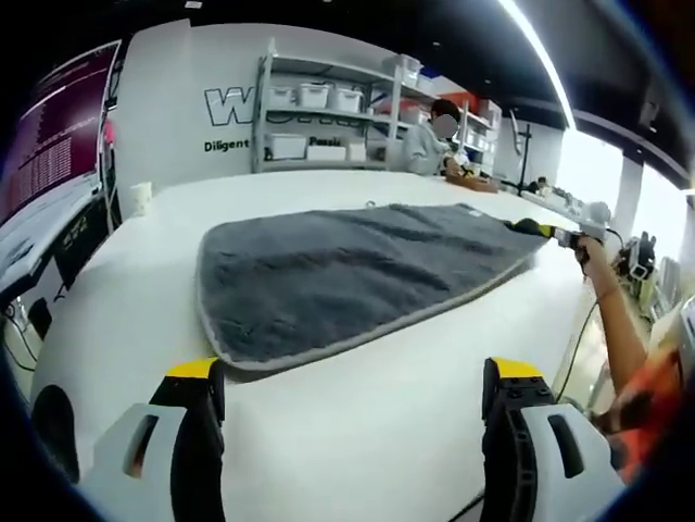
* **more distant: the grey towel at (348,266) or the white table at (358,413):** the grey towel
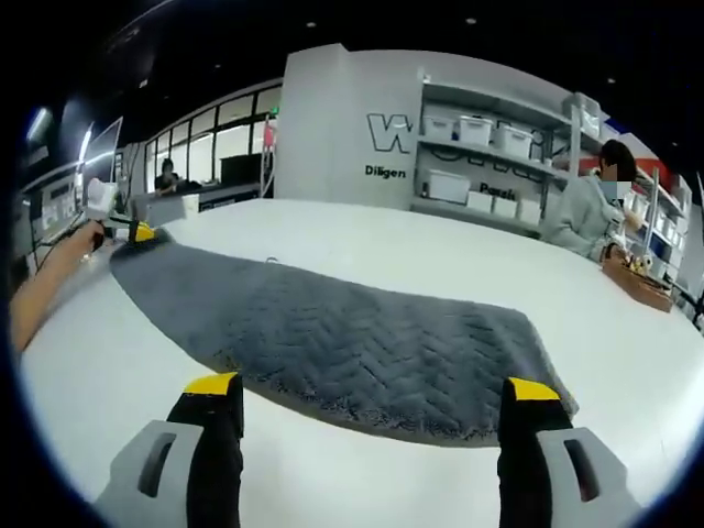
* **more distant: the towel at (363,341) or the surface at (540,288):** the surface at (540,288)
